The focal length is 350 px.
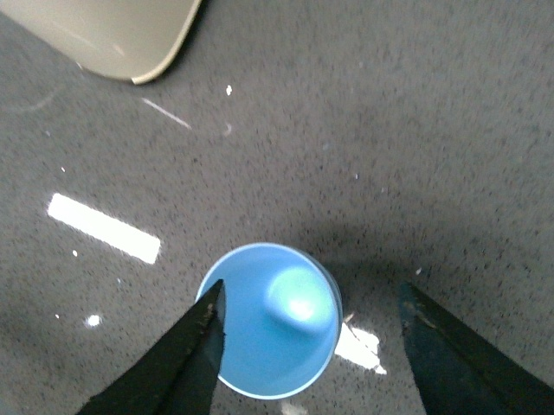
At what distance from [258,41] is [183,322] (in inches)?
11.71

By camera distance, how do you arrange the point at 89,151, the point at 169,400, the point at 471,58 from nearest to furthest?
the point at 169,400 → the point at 471,58 → the point at 89,151

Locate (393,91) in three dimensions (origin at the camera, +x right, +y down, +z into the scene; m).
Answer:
(0.092, -0.096, 0.272)

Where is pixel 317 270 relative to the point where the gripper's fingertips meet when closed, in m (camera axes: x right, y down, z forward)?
(0.013, 0.008, 0.081)

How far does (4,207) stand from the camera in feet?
1.217

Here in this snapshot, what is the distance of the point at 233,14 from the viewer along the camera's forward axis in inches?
12.89

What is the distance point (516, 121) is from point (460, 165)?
0.158ft

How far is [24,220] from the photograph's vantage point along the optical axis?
360mm

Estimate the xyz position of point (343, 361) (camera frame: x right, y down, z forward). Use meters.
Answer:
(0.048, 0.110, 0.251)

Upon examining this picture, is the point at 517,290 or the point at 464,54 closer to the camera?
the point at 517,290

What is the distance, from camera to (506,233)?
233 mm

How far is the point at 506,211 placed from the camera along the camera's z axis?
0.773ft

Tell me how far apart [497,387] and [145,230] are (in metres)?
0.300

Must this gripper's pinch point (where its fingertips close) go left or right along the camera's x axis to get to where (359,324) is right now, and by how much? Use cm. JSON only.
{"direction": "right", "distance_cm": 5.2}

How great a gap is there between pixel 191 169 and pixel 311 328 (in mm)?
173

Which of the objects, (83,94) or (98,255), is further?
(83,94)

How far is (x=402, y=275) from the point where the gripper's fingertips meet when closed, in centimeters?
17.1

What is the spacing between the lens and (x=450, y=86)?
0.259 metres

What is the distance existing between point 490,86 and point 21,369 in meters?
0.479

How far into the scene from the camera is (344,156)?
0.275 meters

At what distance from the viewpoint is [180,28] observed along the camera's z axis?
312mm

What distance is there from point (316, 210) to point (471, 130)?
5.02 inches

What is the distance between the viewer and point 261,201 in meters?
0.289

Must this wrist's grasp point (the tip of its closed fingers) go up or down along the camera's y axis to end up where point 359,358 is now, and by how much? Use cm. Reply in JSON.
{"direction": "down", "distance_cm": 8.4}

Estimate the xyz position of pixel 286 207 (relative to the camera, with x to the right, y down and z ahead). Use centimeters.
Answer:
(0.8, -0.4, 28.2)

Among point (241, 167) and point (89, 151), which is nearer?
point (241, 167)

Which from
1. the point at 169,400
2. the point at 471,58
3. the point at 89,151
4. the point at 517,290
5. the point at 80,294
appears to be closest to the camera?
the point at 169,400
